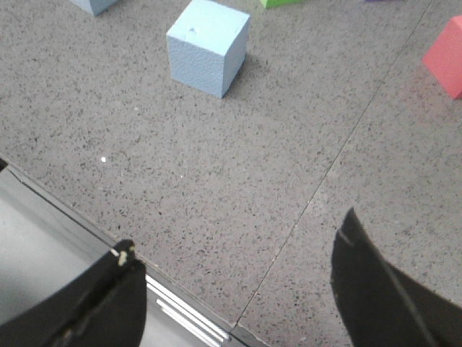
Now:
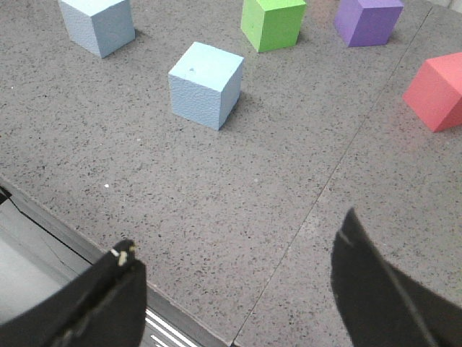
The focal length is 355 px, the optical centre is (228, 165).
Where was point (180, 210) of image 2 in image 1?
[181, 185]
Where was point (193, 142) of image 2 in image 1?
[194, 111]
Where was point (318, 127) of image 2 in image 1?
[330, 94]
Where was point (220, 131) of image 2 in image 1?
[224, 98]
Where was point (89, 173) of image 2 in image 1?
[84, 146]
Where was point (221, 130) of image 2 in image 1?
[225, 98]
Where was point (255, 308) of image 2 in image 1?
[259, 289]
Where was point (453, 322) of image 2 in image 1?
on the gripper
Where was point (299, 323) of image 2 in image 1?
[304, 304]
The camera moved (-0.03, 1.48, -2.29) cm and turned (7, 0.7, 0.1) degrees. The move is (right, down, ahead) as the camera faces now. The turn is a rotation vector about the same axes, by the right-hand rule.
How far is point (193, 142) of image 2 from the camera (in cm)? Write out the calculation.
In image 1: (194, 111)
Lens distortion: small
With the camera's turn undone = (194, 111) rotated by (-7, -0.7, -0.1) degrees = (190, 155)
Shift in y = 155 − 142 = 13 px
Pixels from centre = 155 − 165 = -10 px
Depth = (focal length × move down − pixels from centre × move ahead) / shift = (355 × 1.48 − (-10) × (-2.29)) / 13 = (525.4 − 22.9) / 13 = 502.5 / 13 = 38.7 cm
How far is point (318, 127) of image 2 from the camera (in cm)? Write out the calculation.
In image 1: (330, 94)
Lens distortion: small
With the camera's turn undone = (330, 94) rotated by (-7, -0.7, -0.1) degrees = (324, 138)
Shift in y = 138 − 127 = 11 px
Pixels from centre = 138 − 165 = -27 px
Depth = (focal length × move down − pixels from centre × move ahead) / shift = (355 × 1.48 − (-27) × (-2.29)) / 11 = (525.4 − 61.83) / 11 = 463.57 / 11 = 42.1 cm
